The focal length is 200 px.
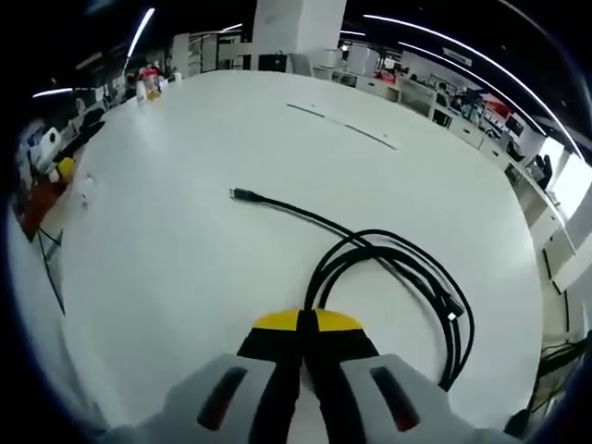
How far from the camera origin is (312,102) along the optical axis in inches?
18.87

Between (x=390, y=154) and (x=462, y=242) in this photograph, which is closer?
(x=462, y=242)

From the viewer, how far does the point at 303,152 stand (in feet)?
0.899

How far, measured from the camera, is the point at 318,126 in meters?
0.352

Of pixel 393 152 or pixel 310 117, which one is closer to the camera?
pixel 393 152

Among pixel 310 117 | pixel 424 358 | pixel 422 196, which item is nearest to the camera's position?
pixel 424 358

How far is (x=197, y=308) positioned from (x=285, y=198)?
138 millimetres

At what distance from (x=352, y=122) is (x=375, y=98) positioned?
0.498 meters

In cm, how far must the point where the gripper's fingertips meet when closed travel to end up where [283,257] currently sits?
5.3

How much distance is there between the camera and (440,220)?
0.711 ft

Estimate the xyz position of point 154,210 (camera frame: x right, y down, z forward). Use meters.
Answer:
(-0.174, -0.017, 0.174)

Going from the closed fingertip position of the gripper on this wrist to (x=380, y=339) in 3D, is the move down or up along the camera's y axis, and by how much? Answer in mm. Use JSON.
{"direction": "down", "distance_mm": 31}

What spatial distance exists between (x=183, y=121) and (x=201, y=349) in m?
0.464

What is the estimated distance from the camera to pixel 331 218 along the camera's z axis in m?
0.194

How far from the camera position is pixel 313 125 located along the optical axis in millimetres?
352

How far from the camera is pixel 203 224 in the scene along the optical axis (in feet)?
0.562

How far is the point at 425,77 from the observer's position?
12.796 feet

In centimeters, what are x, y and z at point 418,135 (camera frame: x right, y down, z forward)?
(31.5, -25.3, 44.2)

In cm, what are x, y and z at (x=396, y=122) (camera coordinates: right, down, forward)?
(26.5, -30.3, 47.5)

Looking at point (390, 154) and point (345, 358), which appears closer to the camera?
point (345, 358)

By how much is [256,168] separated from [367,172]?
0.497ft

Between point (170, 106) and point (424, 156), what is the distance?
30.18 inches

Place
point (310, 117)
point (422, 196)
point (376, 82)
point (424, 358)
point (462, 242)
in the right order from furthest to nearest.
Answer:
point (376, 82) > point (310, 117) > point (422, 196) > point (462, 242) > point (424, 358)

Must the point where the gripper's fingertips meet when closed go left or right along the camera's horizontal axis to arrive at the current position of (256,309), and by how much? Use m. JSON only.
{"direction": "left", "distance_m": 0.048}

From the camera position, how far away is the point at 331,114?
418 millimetres

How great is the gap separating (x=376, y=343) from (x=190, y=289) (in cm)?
15.0

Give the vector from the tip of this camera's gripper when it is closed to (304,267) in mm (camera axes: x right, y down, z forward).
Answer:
(-13, -21, 29)
